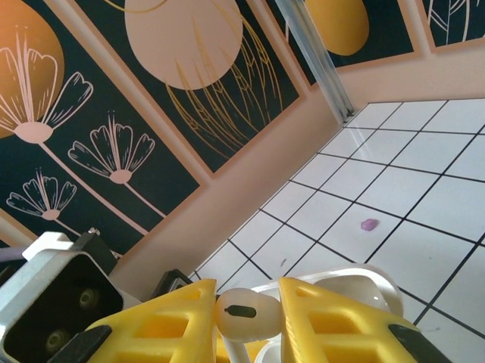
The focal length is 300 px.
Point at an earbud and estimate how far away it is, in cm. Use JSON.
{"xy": [248, 315], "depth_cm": 8.4}
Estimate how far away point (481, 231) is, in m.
0.368
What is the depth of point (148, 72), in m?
0.612
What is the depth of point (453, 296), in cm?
33.2
